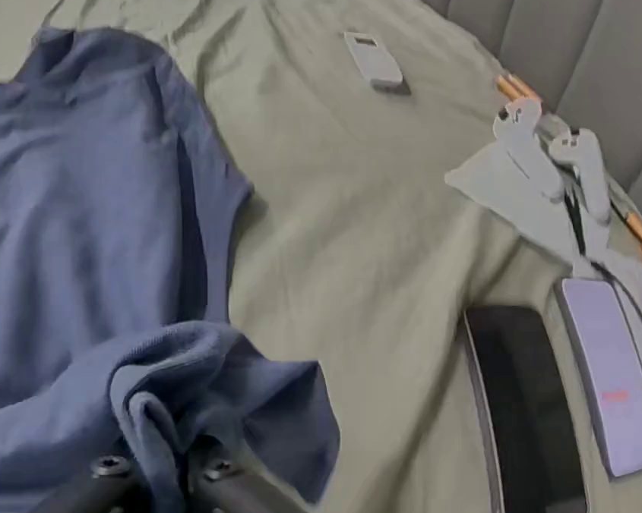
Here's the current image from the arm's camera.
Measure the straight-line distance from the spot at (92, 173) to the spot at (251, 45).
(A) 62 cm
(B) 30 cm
(B)
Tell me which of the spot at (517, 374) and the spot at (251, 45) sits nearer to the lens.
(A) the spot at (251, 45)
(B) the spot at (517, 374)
(B)
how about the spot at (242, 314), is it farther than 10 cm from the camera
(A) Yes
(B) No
(A)
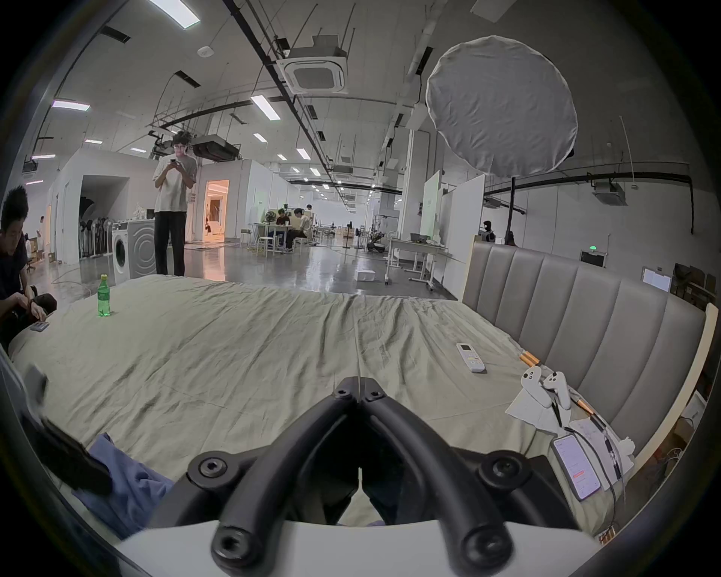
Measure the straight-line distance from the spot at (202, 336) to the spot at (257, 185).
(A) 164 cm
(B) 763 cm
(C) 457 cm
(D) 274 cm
(B)
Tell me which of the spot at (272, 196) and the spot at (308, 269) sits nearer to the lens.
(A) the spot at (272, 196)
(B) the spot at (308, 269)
(B)
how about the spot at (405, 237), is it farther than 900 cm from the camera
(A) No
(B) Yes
(A)
